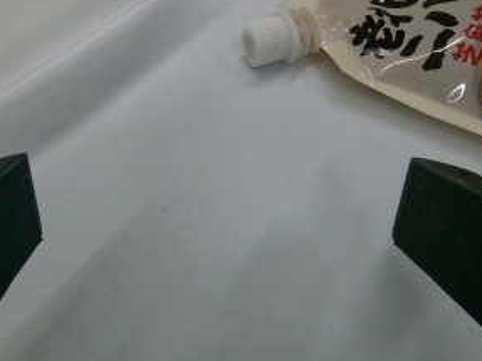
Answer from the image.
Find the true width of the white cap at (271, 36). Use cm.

2.2 centimetres.

